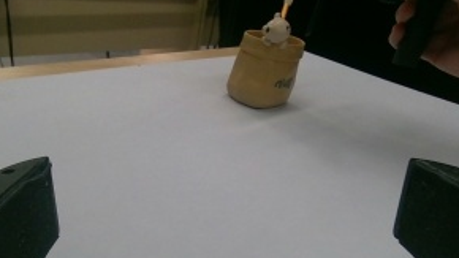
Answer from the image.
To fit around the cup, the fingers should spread 2.7 in.
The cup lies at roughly 15.3 in from the camera.
